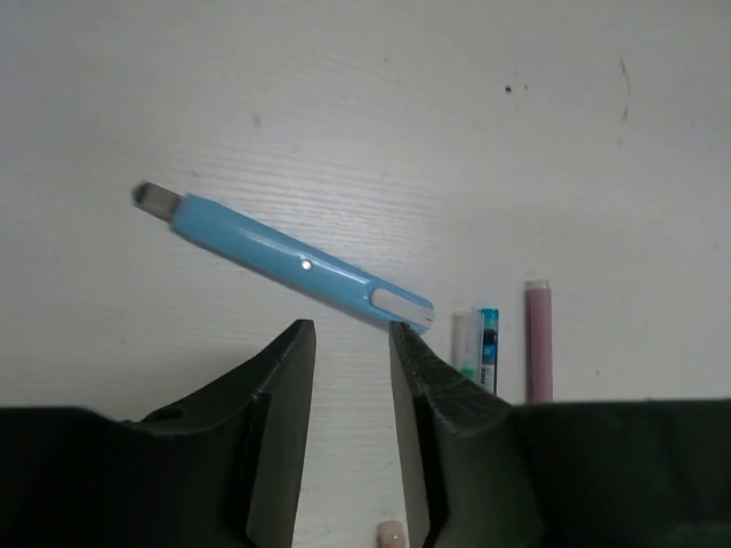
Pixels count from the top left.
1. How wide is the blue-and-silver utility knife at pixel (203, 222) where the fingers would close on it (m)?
0.019 m
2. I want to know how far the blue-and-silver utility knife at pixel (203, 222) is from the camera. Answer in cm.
18.2 cm
